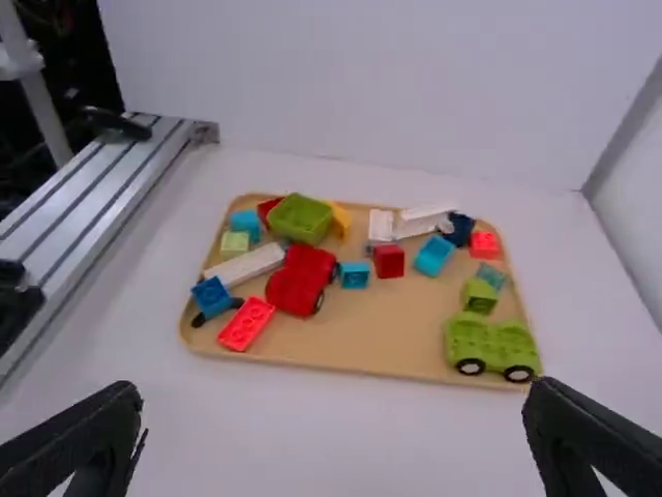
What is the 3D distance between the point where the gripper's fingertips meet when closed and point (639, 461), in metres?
0.057

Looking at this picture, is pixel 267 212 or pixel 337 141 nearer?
pixel 267 212

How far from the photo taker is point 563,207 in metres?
0.654

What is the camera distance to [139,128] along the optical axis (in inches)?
24.31

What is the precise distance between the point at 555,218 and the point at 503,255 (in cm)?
15.6

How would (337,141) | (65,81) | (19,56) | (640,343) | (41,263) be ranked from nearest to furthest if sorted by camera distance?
1. (41,263)
2. (640,343)
3. (337,141)
4. (19,56)
5. (65,81)

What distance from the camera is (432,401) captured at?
1.291ft

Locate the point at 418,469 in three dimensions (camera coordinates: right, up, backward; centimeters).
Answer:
(7.4, -18.6, -34.7)

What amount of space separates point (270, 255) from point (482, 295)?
0.819 feet

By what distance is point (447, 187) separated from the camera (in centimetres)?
66.6

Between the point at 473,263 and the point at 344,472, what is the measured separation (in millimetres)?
312

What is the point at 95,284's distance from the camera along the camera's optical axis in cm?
46.2

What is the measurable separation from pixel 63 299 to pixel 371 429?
339 mm

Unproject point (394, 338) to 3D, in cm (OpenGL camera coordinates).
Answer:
(6.7, -9.2, -44.0)

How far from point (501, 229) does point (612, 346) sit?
0.211m

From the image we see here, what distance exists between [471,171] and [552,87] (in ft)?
0.554

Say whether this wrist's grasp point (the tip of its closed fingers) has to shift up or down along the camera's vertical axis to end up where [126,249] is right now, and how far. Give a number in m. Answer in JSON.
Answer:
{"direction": "up", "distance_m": 0.040}

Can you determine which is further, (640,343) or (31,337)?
(640,343)

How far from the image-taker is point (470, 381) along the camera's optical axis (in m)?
0.404

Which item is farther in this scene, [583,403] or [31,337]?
[31,337]

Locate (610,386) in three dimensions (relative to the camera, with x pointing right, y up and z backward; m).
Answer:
(0.292, -0.140, -0.421)

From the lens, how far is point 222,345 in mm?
405

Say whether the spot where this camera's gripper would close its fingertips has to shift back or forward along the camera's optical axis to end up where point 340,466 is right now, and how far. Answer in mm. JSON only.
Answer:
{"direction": "forward", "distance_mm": 249}

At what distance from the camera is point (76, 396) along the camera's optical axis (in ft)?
1.203

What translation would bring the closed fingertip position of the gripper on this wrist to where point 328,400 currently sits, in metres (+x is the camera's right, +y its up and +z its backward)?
(-0.004, -0.105, -0.290)

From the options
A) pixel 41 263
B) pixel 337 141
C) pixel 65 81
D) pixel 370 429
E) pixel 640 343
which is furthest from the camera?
pixel 65 81

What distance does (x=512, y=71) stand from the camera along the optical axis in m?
0.574
